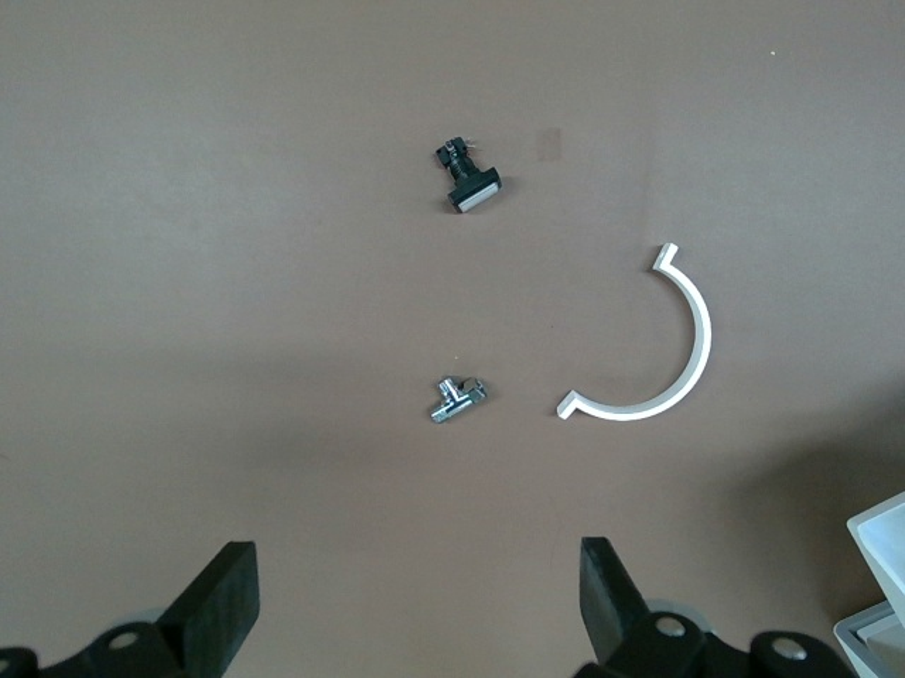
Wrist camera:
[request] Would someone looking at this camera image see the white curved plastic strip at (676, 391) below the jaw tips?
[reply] no
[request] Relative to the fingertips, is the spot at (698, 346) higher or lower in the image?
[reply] higher
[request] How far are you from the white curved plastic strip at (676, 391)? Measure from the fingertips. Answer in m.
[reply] 0.423
